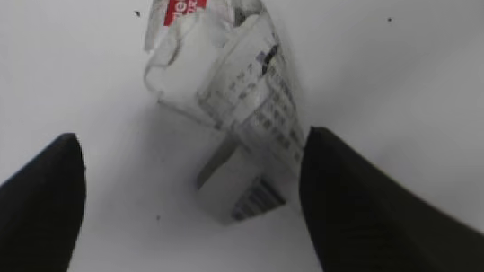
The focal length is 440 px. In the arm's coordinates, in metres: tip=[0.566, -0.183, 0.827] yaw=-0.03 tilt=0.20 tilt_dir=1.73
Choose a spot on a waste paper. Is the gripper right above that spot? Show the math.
Waste paper: pixel (224, 83)
Spot straight below the gripper: (196, 112)
Error right in the picture: about 0.011 m
Error up in the picture: about 0.013 m
Picture right, in the arm's axes = (cos(yaw), sin(yaw)) = (cos(-0.03), sin(-0.03)) = (1.000, -0.030)
Picture up, in the arm's axes = (-sin(yaw), cos(yaw)) = (0.030, 1.000)
Move = error right * picture right + error up * picture up = 0.011 * (1.000, -0.030) + 0.013 * (0.030, 1.000) = (0.011, 0.013) m
New position = tip + move = (0.566, -0.183) + (0.011, 0.013) = (0.577, -0.170) m
Distance to move = sqrt(0.011^2 + 0.013^2) = 0.017 m
Lined up (within 0.02 m)? 0.017 < 0.02, so yes
